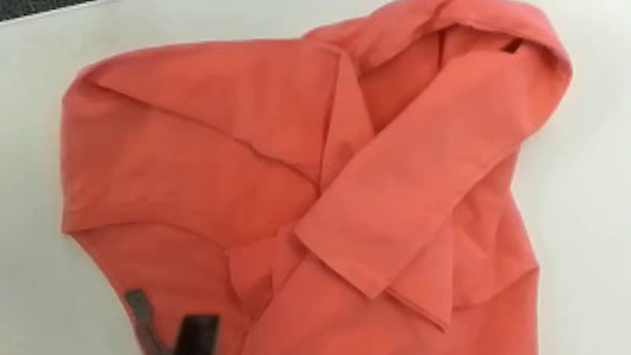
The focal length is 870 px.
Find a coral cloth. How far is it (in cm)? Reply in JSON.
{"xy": [288, 166], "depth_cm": 56.1}
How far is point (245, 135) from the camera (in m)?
0.549
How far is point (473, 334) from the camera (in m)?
0.582
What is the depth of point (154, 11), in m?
0.541
